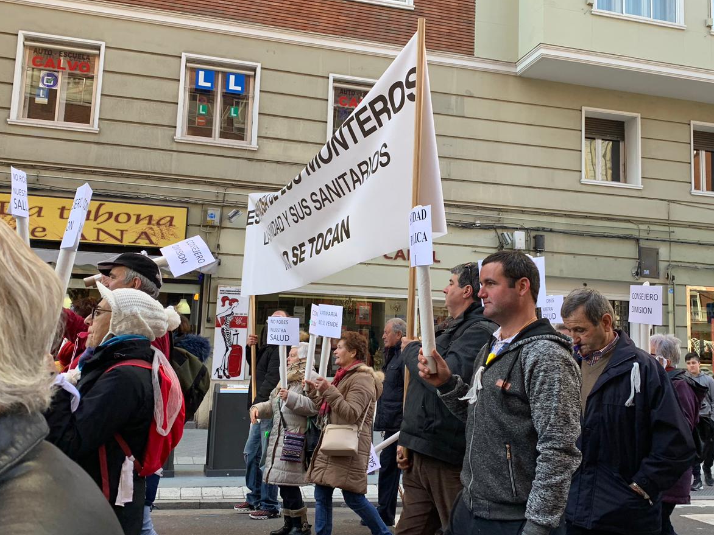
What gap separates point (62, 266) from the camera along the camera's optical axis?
173 inches

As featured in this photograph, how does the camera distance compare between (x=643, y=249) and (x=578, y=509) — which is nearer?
(x=578, y=509)

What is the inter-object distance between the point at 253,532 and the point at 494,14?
12.0 metres

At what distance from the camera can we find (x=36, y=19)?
13191 mm

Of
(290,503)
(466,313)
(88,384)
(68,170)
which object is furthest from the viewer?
(68,170)

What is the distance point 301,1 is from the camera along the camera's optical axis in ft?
47.4

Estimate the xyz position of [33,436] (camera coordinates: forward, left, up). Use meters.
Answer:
(1.24, 0.52, -0.27)

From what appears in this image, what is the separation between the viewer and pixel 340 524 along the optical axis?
7.69 m

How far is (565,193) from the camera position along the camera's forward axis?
606 inches

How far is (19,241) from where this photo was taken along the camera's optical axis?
133 cm

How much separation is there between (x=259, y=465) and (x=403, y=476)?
3930 millimetres

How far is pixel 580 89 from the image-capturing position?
622 inches

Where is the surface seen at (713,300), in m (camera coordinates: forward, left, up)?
(15.99, -7.70, -0.71)

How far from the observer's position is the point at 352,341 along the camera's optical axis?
22.2 feet

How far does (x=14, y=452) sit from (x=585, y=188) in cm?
1541

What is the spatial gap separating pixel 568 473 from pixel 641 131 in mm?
14342

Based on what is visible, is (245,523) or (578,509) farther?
(245,523)

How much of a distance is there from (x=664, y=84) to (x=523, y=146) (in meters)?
3.37

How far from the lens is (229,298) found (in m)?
13.5

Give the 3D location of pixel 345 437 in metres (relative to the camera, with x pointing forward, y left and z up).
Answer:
(6.22, 0.09, -1.40)

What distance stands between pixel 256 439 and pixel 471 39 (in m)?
10.3

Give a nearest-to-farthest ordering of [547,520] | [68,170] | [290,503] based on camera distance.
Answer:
[547,520] < [290,503] < [68,170]

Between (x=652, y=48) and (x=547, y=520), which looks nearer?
(x=547, y=520)
